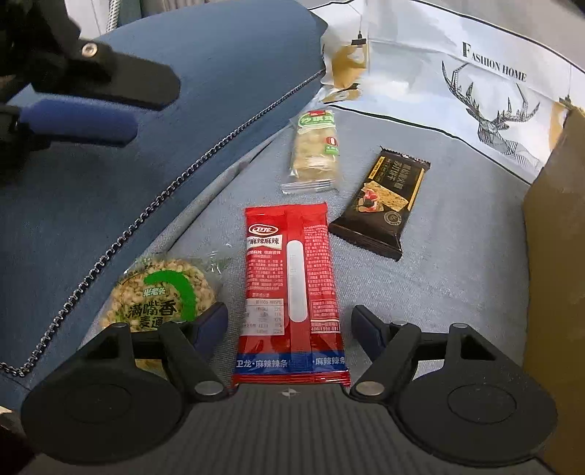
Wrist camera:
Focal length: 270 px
Which is farther from the spot the photo was taken from, the surface at (437, 88) or the red spicy-strip packet?
The surface at (437, 88) is further away.
Point to a round green-labelled rice cake, then give the depth in centimetres.
(161, 296), 14.5 cm
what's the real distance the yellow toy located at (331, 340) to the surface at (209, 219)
There isn't a yellow toy in this view.
